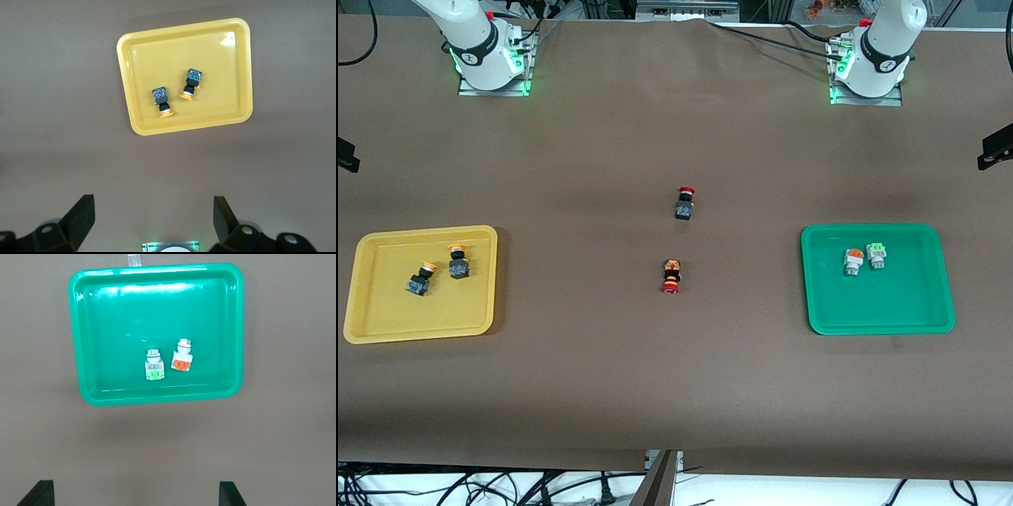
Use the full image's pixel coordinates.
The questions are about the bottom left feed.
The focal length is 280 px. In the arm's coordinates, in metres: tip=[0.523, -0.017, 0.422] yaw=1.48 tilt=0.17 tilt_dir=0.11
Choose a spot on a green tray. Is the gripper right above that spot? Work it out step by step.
Green tray: pixel (110, 315)
Going straight down, the gripper lands at: (143, 360)
Gap right in the image ≈ -0.063 m
Gap up in the image ≈ 0.093 m
Image right, in the arm's axes = (cos(yaw), sin(yaw)) = (cos(1.48), sin(1.48)) = (0.091, 0.996)
Image up, in the arm's axes = (-sin(yaw), cos(yaw)) = (-0.996, 0.091)
Move = gap right * image right + gap up * image up = -0.063 * (0.091, 0.996) + 0.093 * (-0.996, 0.091) = (-0.098, -0.054) m
New position = tip + move = (0.523, -0.017) + (-0.098, -0.054) = (0.425, -0.071) m
Length of the move = sqrt((-0.098)^2 + (-0.054)^2) = 0.112 m
Lined up (within 0.02 m)? 0.112 >= 0.02, so no
